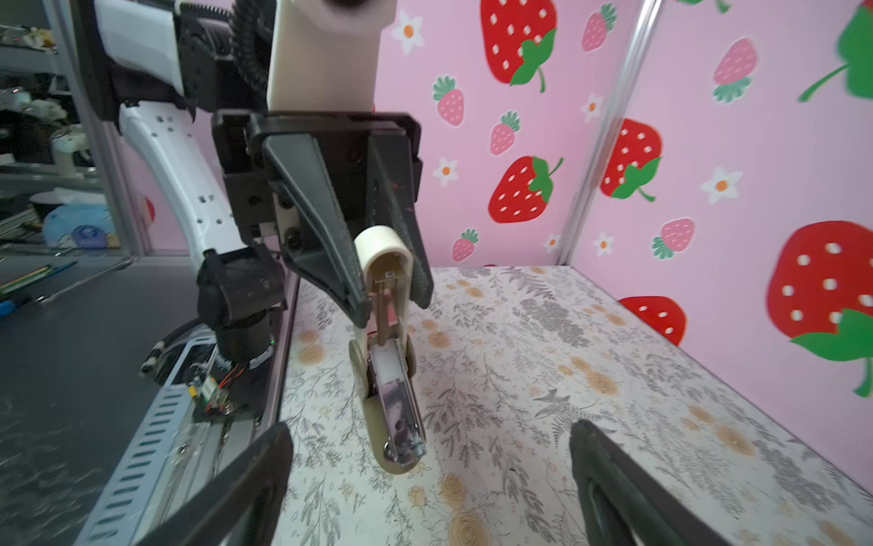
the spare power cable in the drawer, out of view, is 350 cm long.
Align with the small whitish stapler located at (392,378): left or right?
=> left
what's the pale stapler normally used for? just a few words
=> fastening papers together
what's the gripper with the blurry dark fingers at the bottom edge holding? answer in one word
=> nothing
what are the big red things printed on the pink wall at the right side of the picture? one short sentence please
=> they're strawberries.
How far is it, along the gripper's heading, from the fingertips to the small whitish stapler located at (392,378)?
=> around 44 mm
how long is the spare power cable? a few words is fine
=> 350 cm
